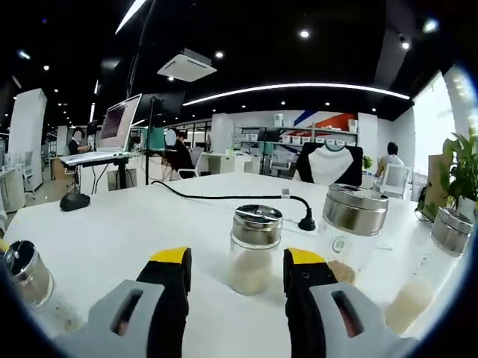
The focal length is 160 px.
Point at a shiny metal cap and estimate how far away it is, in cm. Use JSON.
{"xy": [258, 223], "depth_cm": 12.1}
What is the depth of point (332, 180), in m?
0.807
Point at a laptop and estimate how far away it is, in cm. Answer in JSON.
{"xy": [120, 115], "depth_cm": 49.8}
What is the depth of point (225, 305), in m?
0.116
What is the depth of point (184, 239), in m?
0.228
